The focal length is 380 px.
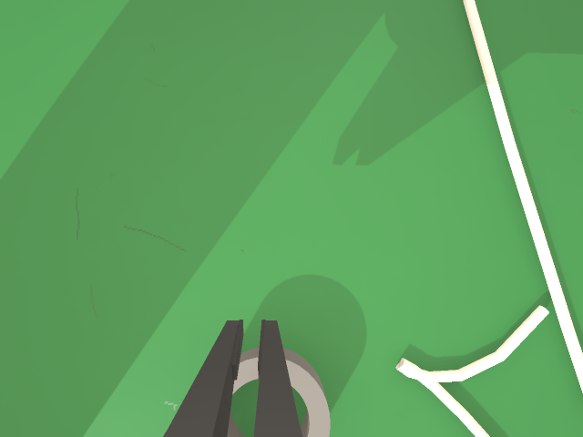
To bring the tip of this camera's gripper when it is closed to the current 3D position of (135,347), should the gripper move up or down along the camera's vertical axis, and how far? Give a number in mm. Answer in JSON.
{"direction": "down", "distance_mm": 20}

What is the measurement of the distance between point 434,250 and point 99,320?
14.8cm

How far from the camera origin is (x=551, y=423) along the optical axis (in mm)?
157

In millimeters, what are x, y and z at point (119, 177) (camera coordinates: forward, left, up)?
(169, 77, 19)

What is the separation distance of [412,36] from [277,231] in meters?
0.112

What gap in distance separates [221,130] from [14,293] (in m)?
0.114

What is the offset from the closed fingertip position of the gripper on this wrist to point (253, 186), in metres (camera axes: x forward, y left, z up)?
(0.049, 0.005, 0.049)

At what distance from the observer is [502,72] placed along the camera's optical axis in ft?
0.579

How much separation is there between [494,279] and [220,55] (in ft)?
0.526

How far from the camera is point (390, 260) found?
16.5 cm

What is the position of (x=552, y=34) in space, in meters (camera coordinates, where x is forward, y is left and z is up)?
(0.179, -0.124, 0.088)

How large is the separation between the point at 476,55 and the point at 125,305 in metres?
0.197

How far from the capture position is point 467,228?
16.7 cm

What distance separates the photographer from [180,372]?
15.9 cm

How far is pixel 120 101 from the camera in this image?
17.4 cm

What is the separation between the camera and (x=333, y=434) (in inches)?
6.15

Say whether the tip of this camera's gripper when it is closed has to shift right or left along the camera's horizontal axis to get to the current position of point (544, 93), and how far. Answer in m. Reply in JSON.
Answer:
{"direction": "right", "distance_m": 0.130}

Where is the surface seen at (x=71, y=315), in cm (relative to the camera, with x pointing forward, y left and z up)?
(16.2, 9.4, -4.2)

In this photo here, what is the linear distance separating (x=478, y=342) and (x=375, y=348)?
44 mm

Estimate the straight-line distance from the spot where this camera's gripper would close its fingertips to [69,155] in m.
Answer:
0.119

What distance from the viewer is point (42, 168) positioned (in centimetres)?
17.0

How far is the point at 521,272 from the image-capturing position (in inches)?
6.49
